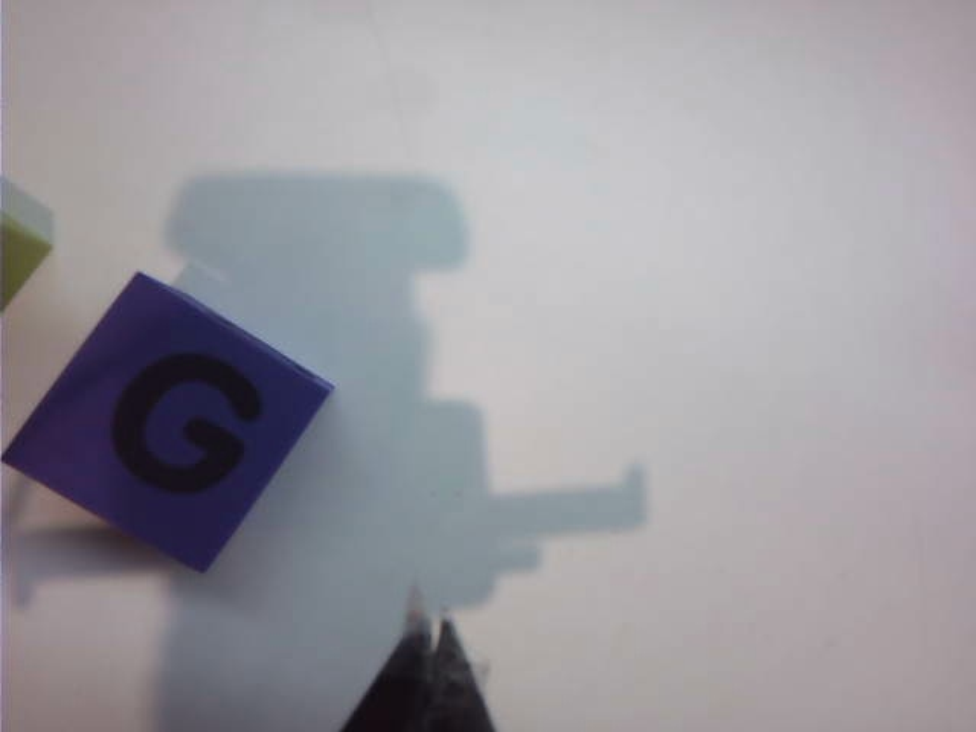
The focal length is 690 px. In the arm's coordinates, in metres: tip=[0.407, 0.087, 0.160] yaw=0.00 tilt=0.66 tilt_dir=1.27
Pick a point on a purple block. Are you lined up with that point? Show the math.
Purple block: at (174, 415)
Where the gripper would land if lowered vertically: (384, 509)
Offset right in the picture ≈ -0.051 m
Offset up in the picture ≈ 0.029 m
Picture right, in the arm's axes = (cos(yaw), sin(yaw)) = (cos(0.00), sin(0.00)) = (1.000, 0.000)
Picture up, in the arm's axes = (-sin(yaw), cos(yaw)) = (0.000, 1.000)
Move = offset right × picture right + offset up × picture up = -0.051 × (1.000, 0.000) + 0.029 × (0.000, 1.000) = (-0.051, 0.029) m
New position = tip + move = (0.407, 0.087) + (-0.051, 0.029) = (0.356, 0.116) m
Distance to move = √((-0.051)² + 0.029²) = 0.059 m
Lined up (within 0.02 m)? 0.059 ≥ 0.02, so no
